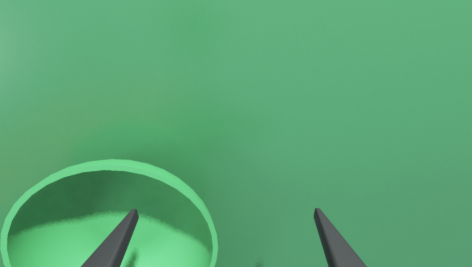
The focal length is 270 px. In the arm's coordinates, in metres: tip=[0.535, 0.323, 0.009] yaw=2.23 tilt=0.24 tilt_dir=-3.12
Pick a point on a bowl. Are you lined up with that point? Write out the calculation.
Bowl: at (98, 207)
Spot straight below the gripper: (218, 167)
Offset right in the picture ~ -0.079 m
Offset up in the picture ~ -0.021 m
Picture right, in the arm's axes = (cos(yaw), sin(yaw)) = (cos(2.23), sin(2.23)) = (-0.612, 0.790)
Picture up, in the arm's axes = (-sin(yaw), cos(yaw)) = (-0.790, -0.612)
Move = offset right * picture right + offset up * picture up = -0.079 * (-0.612, 0.790) + (-0.021) * (-0.790, -0.612) = (0.065, -0.050) m
New position = tip + move = (0.535, 0.323) + (0.065, -0.050) = (0.600, 0.273) m
Length of the move = sqrt(0.065**2 + (-0.050)**2) = 0.082 m
Lined up (within 0.02 m)? 0.082 >= 0.02, so no
